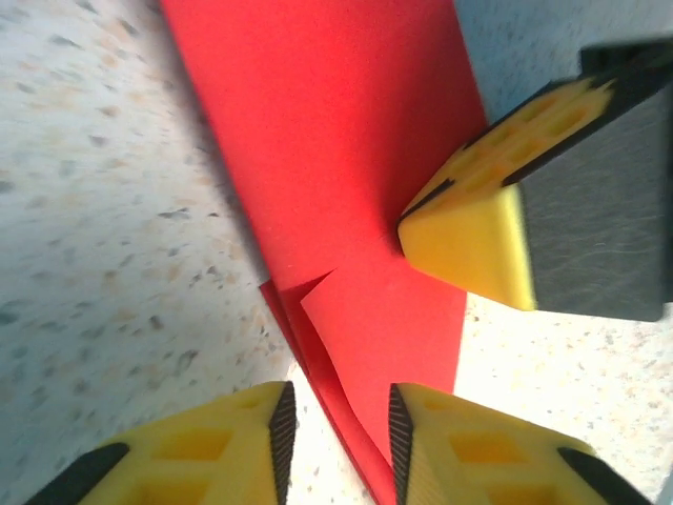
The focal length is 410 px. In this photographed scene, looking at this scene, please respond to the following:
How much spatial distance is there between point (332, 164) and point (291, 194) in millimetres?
16

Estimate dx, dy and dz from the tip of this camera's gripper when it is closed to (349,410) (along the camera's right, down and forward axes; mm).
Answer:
(3, 14, 30)

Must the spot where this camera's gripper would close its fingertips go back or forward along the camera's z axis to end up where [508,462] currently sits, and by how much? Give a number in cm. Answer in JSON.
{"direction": "back", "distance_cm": 3.1}

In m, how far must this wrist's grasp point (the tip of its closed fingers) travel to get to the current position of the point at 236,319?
0.035

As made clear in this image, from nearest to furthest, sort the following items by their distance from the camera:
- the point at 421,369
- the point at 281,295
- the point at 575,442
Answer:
the point at 575,442, the point at 281,295, the point at 421,369

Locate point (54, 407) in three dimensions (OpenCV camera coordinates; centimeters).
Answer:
(-6.1, 3.3, 8.7)

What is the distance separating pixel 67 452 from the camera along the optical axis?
0.088m

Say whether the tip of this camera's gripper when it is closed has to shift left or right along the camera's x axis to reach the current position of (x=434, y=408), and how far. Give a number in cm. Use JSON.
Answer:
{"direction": "right", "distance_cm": 1.7}

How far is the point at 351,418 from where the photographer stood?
123mm

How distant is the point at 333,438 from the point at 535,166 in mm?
92

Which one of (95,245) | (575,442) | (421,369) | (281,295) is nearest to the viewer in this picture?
(575,442)

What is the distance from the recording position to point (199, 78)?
99 millimetres

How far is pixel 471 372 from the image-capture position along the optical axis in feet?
0.493

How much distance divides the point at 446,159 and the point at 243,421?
11.0 centimetres

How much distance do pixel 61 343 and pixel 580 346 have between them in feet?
0.652

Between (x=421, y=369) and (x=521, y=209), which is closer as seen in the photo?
(x=521, y=209)

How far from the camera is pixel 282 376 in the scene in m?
0.113

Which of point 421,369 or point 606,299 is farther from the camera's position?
point 421,369

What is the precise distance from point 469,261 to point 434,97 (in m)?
0.064

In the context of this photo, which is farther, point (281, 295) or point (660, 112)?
point (281, 295)

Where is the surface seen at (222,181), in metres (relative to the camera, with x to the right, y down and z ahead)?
(-0.029, -0.018, 0.105)

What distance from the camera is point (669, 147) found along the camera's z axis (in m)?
0.086

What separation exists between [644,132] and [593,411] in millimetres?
157

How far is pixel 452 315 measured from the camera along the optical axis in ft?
0.474

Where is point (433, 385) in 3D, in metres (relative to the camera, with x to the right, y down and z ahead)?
(0.033, 0.046, 0.141)

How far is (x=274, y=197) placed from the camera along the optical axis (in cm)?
11.1

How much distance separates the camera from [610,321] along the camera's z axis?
19.8cm
